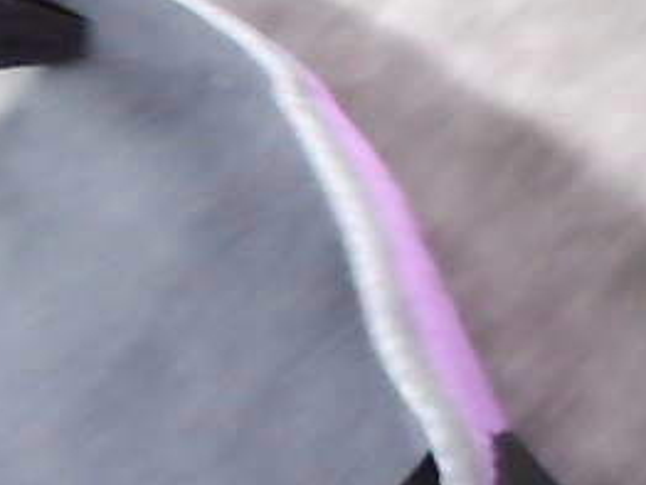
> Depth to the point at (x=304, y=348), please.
Depth: 0.200 metres.
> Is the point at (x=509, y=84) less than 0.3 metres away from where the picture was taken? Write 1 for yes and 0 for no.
1
